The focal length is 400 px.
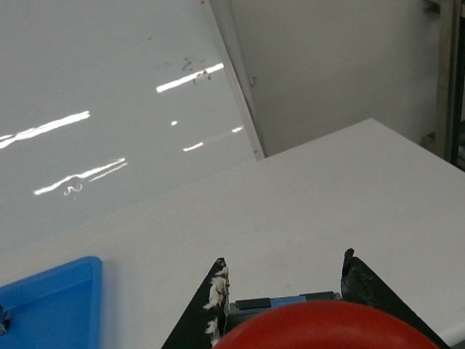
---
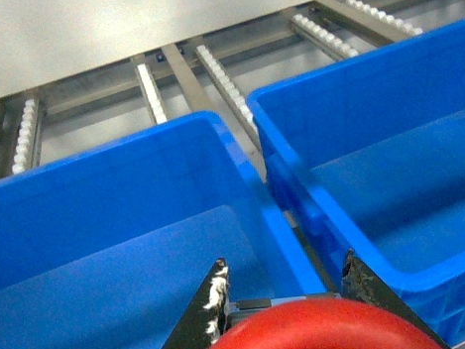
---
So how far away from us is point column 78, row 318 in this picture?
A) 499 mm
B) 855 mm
A
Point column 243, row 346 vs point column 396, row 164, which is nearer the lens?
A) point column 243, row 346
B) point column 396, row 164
A
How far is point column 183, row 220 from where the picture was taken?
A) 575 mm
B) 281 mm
A
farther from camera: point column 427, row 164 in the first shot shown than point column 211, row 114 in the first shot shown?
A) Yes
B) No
B
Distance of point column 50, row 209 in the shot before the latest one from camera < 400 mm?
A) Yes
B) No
B
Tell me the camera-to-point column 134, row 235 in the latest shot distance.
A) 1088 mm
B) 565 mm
B
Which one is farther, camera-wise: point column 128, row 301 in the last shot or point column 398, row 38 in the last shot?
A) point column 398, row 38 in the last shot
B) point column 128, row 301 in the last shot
A
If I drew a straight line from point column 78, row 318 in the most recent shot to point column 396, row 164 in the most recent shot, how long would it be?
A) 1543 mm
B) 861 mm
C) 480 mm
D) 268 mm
C
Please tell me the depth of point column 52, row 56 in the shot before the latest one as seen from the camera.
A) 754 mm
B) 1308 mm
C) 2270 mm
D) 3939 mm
A
